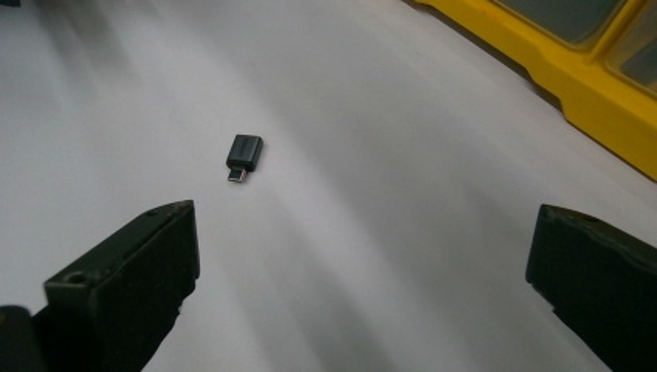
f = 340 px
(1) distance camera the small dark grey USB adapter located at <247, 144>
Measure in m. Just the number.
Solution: 0.177
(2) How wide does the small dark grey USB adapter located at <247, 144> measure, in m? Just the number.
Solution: 0.014
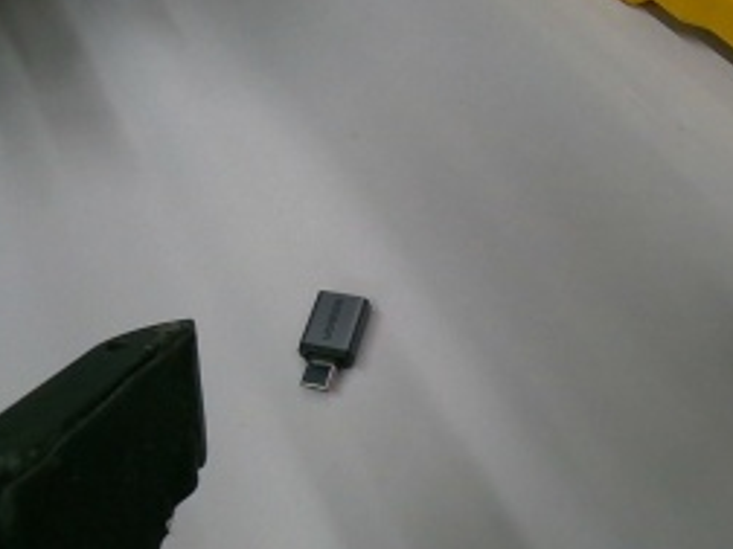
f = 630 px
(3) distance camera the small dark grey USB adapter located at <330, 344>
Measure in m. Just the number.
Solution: 0.165
